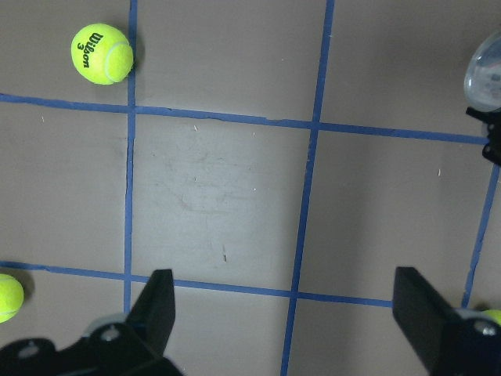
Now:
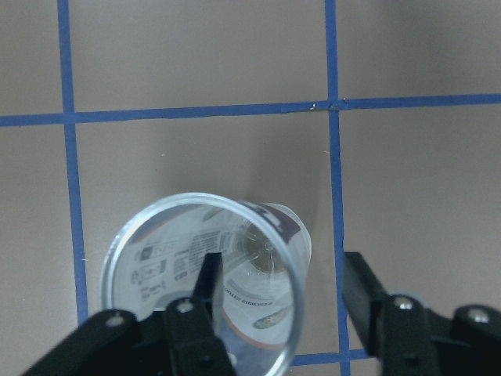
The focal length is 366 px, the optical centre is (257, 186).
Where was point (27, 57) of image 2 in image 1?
out of view
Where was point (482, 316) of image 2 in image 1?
on the gripper
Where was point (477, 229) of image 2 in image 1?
out of view
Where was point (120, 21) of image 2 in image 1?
out of view
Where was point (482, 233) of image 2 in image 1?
out of view
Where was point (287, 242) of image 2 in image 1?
out of view
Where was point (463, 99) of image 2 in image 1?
out of view
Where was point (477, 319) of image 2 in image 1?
on the gripper
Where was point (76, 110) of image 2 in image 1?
out of view
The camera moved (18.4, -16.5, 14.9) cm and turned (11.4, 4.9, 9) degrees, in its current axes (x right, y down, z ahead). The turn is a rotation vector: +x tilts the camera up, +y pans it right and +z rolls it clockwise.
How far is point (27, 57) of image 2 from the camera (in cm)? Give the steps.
Match in image 1: out of view, so can't triangulate
Depth by eye: about 32.6 cm
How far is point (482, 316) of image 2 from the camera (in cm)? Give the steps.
Match in image 1: it moves with the camera, so can't triangulate
Depth by eye: about 10.3 cm
